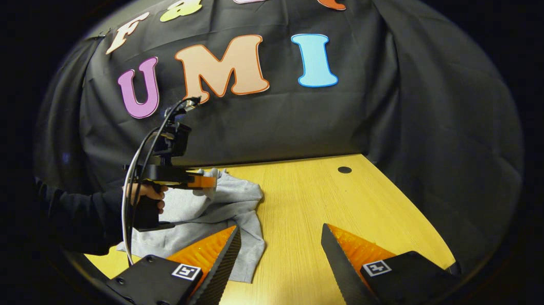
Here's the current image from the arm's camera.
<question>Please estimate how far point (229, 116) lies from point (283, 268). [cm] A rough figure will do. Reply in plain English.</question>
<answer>Going straight from point (229, 116) to point (283, 268) covers 65 centimeters.</answer>
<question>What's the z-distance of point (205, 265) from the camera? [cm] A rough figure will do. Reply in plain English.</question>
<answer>The distance from the camera to point (205, 265) is 8 centimeters.</answer>
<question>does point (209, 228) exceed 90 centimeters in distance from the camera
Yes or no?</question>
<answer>No.</answer>
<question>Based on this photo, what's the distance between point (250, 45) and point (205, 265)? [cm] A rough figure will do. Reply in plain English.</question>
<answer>Measured point to point, point (250, 45) and point (205, 265) are 78 centimeters apart.</answer>
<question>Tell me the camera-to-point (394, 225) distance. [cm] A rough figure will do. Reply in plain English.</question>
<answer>The distance between the lens and point (394, 225) is 29 centimeters.</answer>
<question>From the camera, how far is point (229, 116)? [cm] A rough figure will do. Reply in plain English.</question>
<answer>The estimated depth of point (229, 116) from the camera is 68 centimeters.</answer>
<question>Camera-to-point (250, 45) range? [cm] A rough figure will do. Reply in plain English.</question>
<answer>Relative to the camera, point (250, 45) sits at a depth of 56 centimeters.</answer>
